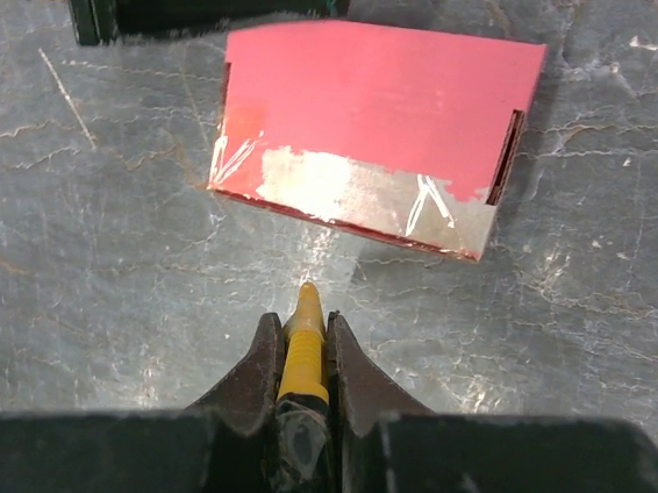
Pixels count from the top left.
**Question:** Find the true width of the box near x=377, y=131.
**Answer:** 8.0 cm

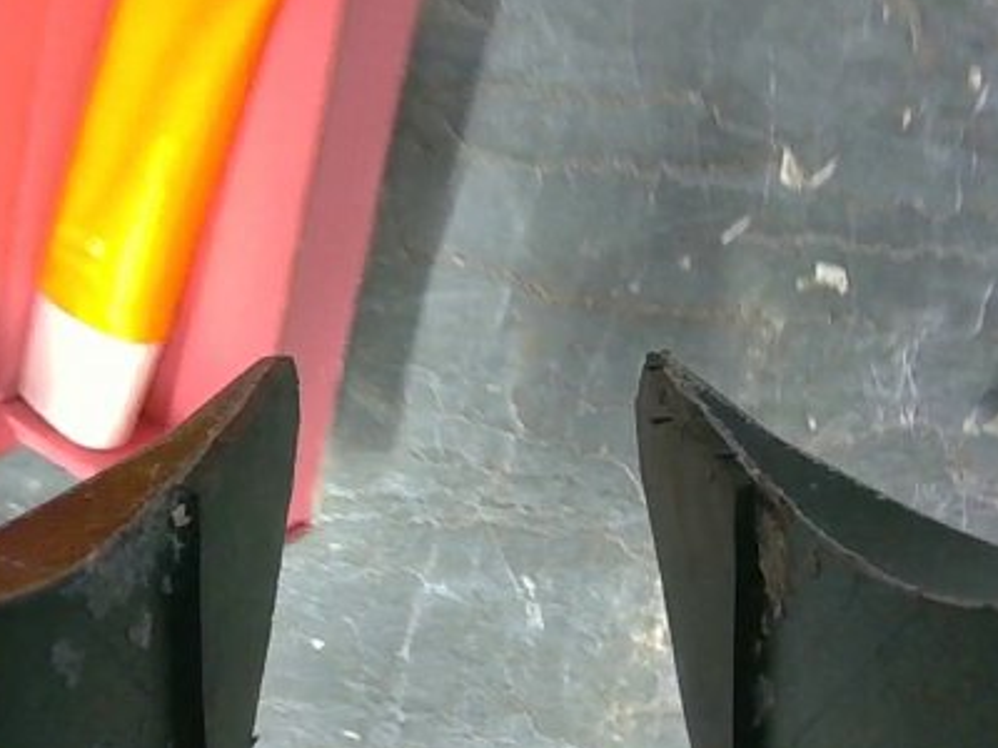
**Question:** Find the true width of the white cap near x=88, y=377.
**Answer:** 3.0 cm

